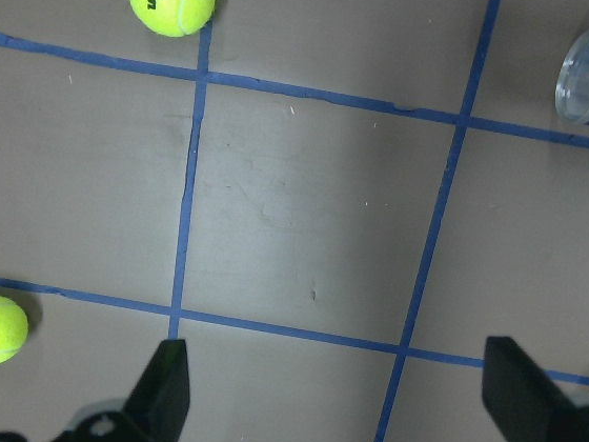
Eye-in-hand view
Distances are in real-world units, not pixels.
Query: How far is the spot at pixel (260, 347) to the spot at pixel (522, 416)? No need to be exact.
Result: 42 cm
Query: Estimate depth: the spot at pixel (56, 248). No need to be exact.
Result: 50 cm
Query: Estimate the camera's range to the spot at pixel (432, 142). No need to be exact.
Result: 45 cm
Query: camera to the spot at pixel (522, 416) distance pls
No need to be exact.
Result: 12 cm
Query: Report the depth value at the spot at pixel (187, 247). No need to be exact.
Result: 49 cm
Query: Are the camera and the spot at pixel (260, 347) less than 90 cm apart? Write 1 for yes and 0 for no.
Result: 1
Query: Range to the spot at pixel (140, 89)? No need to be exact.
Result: 45 cm
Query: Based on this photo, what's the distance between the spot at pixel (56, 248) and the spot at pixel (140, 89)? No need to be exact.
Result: 18 cm
